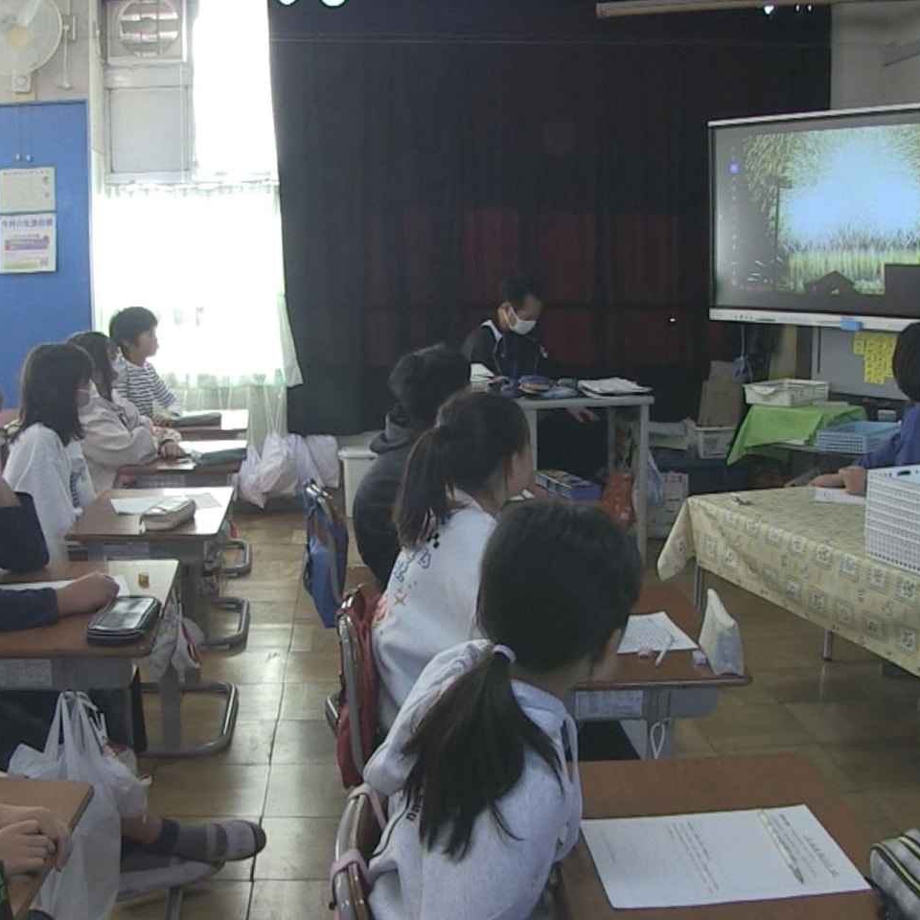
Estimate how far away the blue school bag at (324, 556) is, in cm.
305.5
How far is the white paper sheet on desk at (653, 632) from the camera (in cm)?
223.8
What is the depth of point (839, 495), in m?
3.350
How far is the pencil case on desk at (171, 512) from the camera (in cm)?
314.1
